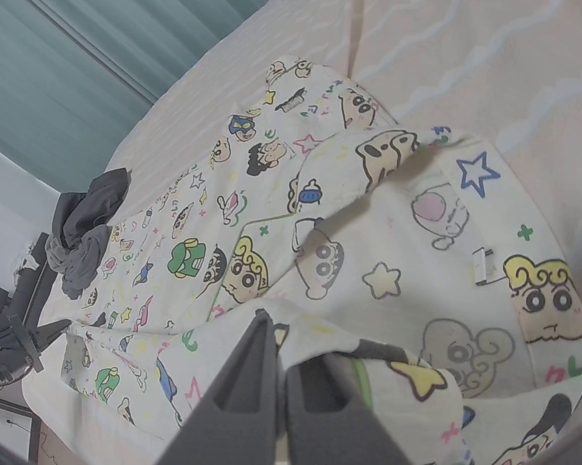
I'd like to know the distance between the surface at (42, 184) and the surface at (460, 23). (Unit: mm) About 3048 millimetres.
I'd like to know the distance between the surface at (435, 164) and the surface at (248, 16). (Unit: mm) About 1535 millimetres.
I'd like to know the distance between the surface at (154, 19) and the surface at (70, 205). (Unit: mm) About 1195 millimetres.
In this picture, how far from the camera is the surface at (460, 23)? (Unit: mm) Its depth is about 167 millimetres.
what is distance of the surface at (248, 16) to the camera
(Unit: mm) 1121 millimetres or so.
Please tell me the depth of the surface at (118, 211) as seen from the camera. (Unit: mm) Somewhere near 598 millimetres.
